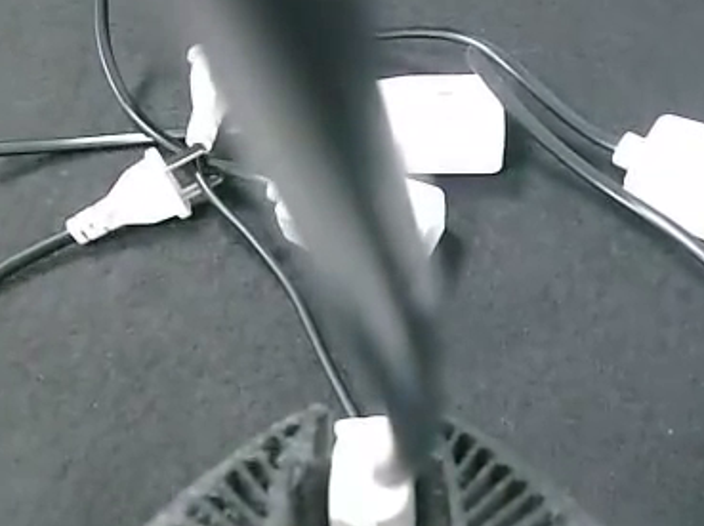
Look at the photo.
The small white plug at pixel (x=367, y=521) appears at a camera distance of 5 inches.
From the lens, the spot at (x=161, y=273) is about 11 inches away.
Along the optical axis, the spot at (x=73, y=100) is offset behind the spot at (x=432, y=100) by 2 inches.
Measured from the camera, the spot at (x=540, y=317) is 10 inches away.
Of the two, the spot at (x=130, y=6) and the spot at (x=132, y=376), the farther is the spot at (x=130, y=6).
